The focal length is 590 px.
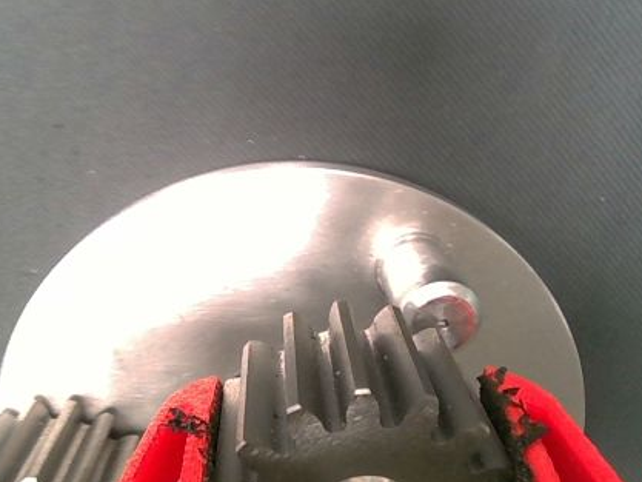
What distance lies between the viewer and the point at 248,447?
76mm

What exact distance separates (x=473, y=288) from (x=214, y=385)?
0.068m

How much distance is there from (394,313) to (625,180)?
0.070m

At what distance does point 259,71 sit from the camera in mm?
120

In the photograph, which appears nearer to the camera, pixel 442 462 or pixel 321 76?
pixel 442 462

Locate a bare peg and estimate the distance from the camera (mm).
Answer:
[428,285], 113 mm

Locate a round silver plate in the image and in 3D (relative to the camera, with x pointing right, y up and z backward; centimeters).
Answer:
(233, 273), at (-1.9, -0.7, -12.7)

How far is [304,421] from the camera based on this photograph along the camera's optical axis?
75 mm

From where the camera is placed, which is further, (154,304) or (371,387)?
(154,304)

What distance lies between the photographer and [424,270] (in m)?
0.118

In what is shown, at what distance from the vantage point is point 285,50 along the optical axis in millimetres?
119

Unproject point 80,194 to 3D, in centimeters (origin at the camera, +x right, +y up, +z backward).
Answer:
(-5.1, 1.0, -12.4)

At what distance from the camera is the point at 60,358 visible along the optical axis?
131 mm

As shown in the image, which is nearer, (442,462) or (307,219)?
(442,462)

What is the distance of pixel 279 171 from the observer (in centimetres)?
12.2

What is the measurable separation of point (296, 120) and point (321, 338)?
0.048 metres

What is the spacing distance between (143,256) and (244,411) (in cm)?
5.6

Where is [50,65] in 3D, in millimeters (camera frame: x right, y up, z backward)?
(-54, 35, -116)

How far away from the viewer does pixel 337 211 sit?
0.125m
